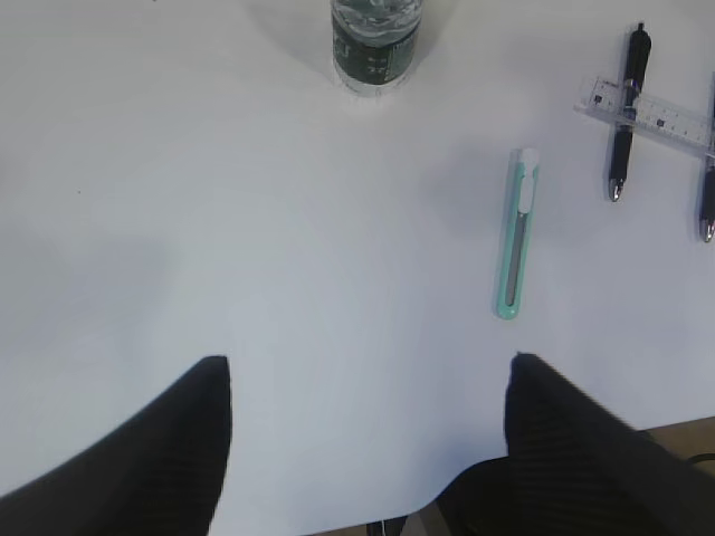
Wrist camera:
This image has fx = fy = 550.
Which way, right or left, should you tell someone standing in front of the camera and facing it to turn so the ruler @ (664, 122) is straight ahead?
left
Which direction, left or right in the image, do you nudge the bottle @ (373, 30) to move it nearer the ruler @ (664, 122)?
right
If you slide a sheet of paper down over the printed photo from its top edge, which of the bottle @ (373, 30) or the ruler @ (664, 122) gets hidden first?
the bottle
